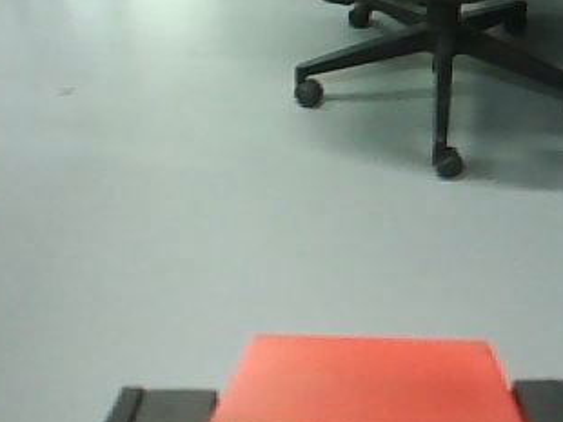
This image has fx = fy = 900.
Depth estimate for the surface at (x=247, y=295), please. approx. 143.9 centimeters
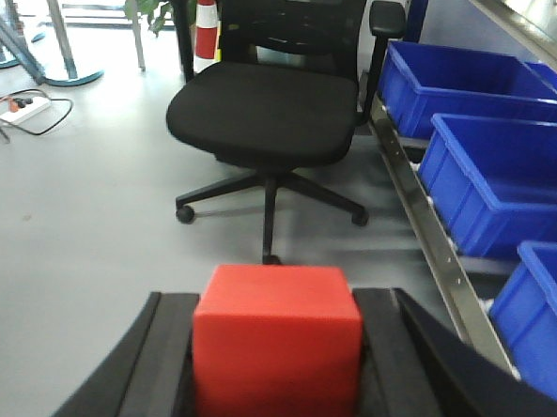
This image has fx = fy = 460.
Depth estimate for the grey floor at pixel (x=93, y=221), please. approx. 147.4 centimeters
